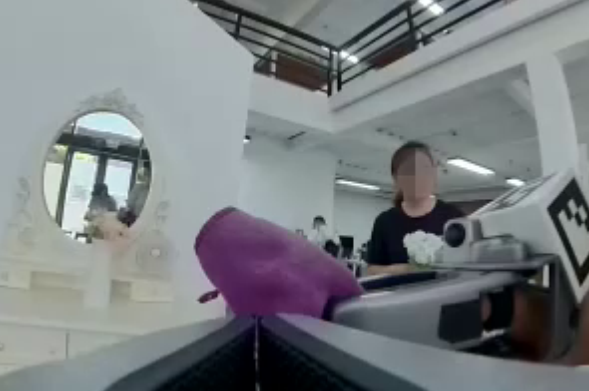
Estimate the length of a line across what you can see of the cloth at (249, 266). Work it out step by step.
Physical span ~ 7.6 cm
Endpoints: (195, 244), (339, 304)
Span in pixels = sqrt((339 - 195)**2 + (304 - 244)**2) = 156 px
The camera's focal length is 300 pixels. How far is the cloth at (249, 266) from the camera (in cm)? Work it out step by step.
Depth = focal length * physical span / span in pixels = 300 * 7.6 / 156 = 14.6 cm
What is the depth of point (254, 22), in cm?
377.0
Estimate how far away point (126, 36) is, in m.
1.26
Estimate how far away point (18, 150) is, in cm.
101.4
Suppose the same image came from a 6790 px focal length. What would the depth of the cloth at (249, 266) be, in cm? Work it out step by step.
Depth = focal length * physical span / span in pixels = 6790 * 7.6 / 156 = 330.8 cm
